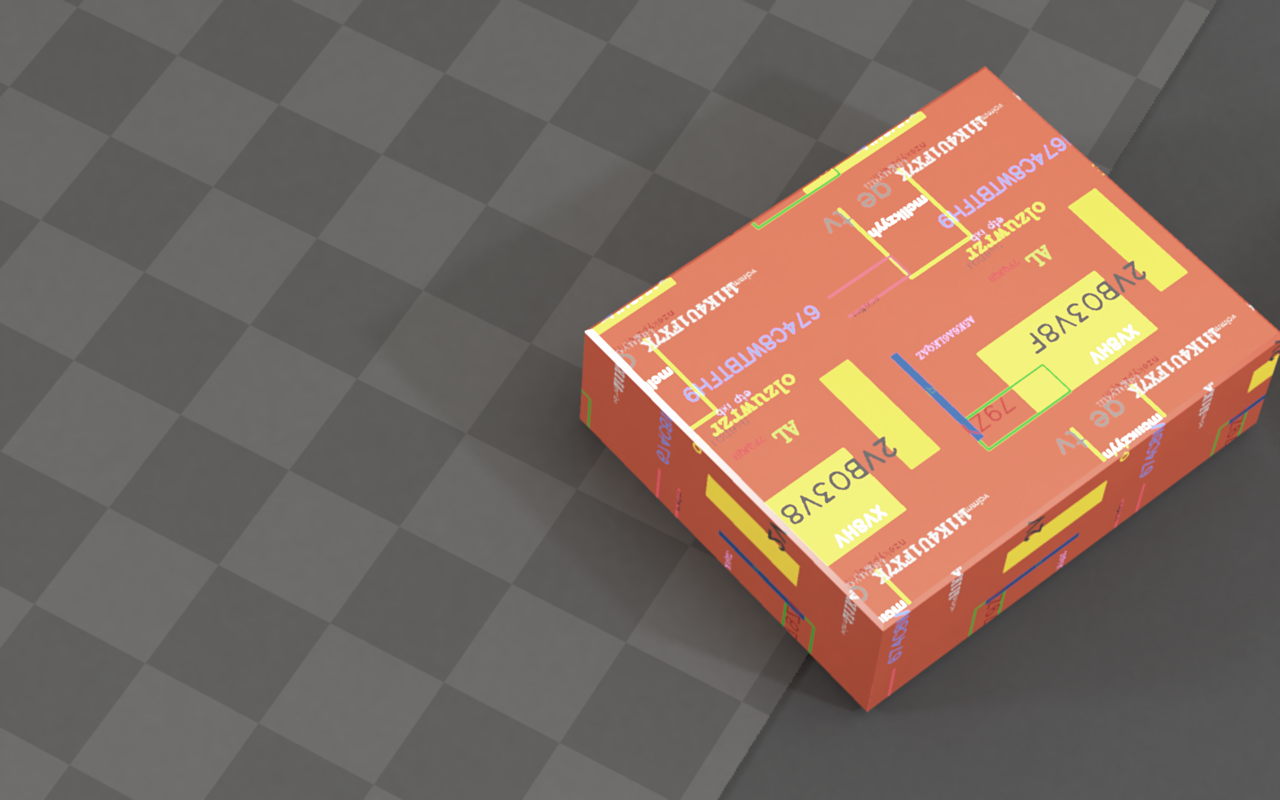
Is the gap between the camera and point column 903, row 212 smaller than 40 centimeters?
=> No.
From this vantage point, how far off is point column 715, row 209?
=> 64.8 centimeters.
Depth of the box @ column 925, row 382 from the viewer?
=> 59.7 centimeters.
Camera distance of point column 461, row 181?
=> 64.9 centimeters.
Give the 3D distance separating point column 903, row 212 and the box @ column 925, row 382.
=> 3.4 centimeters.
